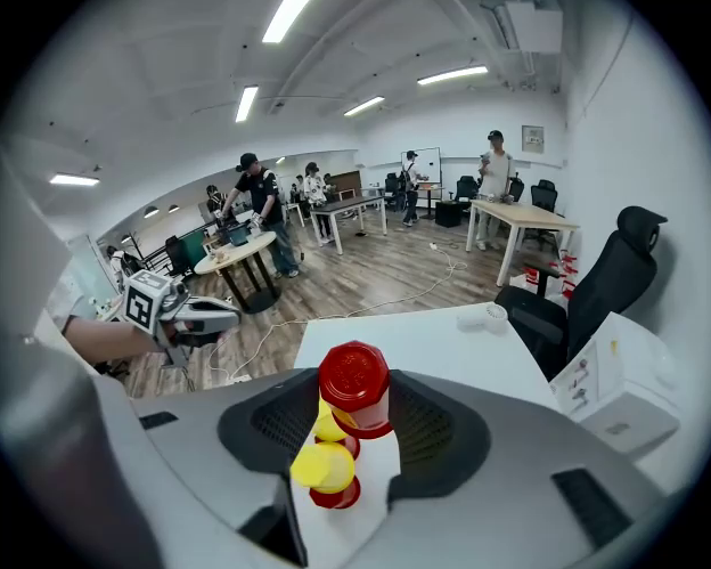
(1) Depth-wise, which is further back, the red cup seen at (x=354, y=389) or point (x=451, y=177)?
Solution: Point (x=451, y=177)
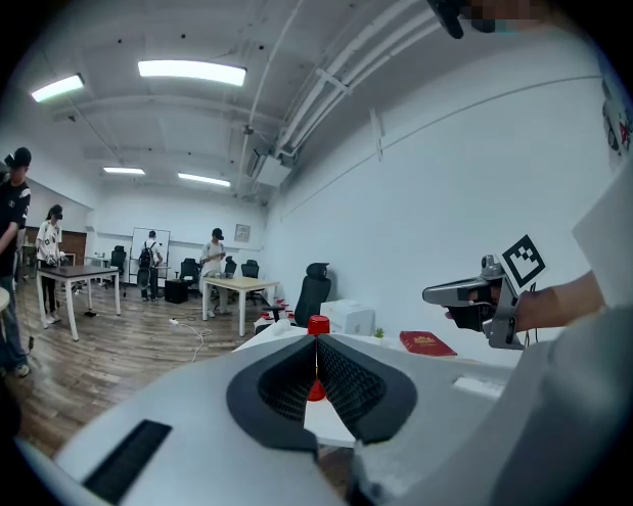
(2) Depth-wise, which is further back, the top red cup seen at (x=318, y=325) or point (x=179, y=179)?
Solution: Point (x=179, y=179)
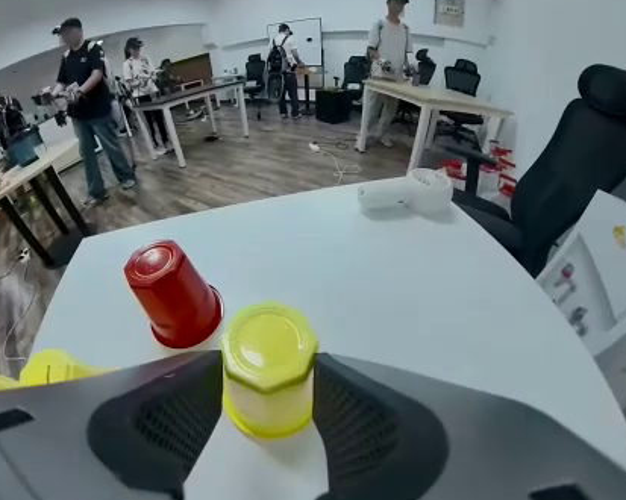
(3) Depth-wise, which is further back, the yellow cup seen at (x=272, y=367) or the red cup seen at (x=173, y=293)?
Solution: The red cup
